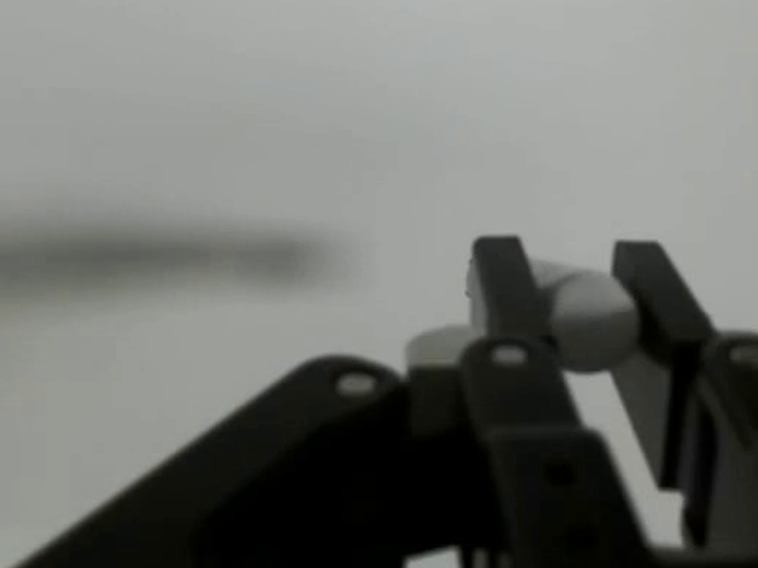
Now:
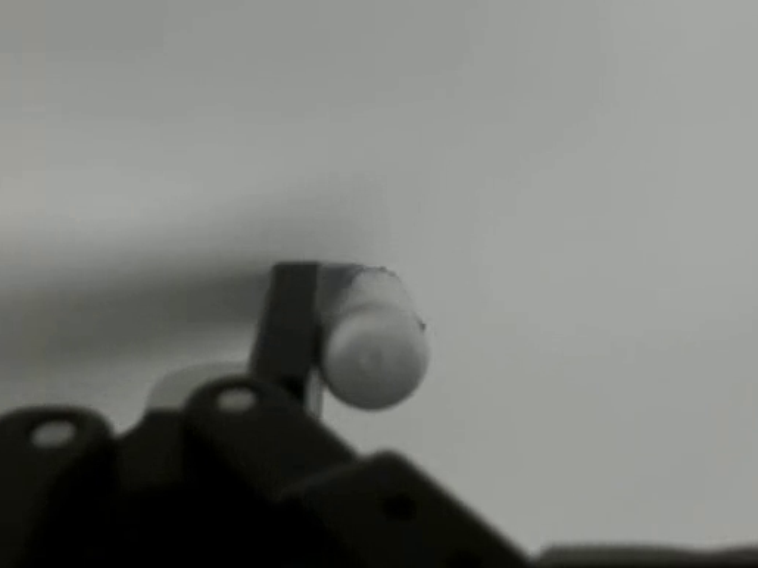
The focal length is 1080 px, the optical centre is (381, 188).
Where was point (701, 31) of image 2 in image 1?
out of view
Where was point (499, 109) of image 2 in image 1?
[202, 1]
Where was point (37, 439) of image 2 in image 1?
on the gripper
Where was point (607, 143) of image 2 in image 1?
[344, 81]
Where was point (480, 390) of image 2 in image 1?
[166, 322]
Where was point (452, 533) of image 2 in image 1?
on the gripper
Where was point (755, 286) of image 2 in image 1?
hidden
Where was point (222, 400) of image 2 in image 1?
on the gripper
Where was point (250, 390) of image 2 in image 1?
on the gripper
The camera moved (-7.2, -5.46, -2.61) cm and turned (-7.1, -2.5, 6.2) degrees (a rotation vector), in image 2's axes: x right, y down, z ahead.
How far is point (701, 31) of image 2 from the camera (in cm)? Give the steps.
Same point in image 1: out of view, so can't triangulate
Estimated depth ≈ 35.3 cm
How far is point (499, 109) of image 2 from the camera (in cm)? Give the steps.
Same point in image 1: (202, 1)
Lens distortion: small
With the camera's turn undone = (202, 1) rotated by (7.1, 2.5, -6.2) degrees = (219, -120)
Parallax in x = 219 - 499 = -280 px
Pixels from centre = 219 - 381 = -162 px
Depth = (focal length · move right - pixels from centre · move ahead) / parallax = (1080 · (-7.2) - (-162) · (-2.61)) / (-280) = (-7776 - 422.82) / (-280) = -8198.82 / (-280) = 29.3 cm
